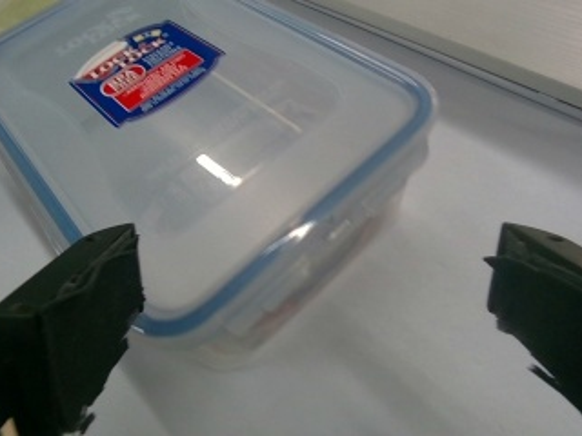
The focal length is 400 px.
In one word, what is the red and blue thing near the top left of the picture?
Sticker
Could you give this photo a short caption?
Robot gripper approaching a clear food container
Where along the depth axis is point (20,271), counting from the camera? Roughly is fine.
Roughly 0.19 meters
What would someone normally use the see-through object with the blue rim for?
Storing food
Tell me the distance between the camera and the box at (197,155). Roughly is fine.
Roughly 0.13 meters
